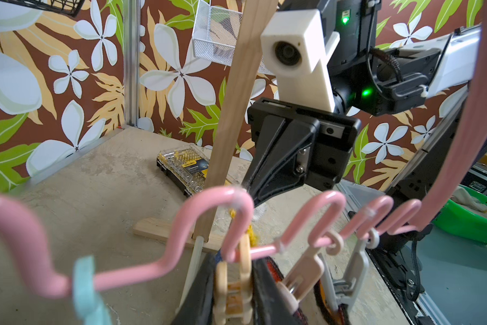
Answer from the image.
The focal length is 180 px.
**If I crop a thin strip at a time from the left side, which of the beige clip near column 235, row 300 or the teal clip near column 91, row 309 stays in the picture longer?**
the beige clip

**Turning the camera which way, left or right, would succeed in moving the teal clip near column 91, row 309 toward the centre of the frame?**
left

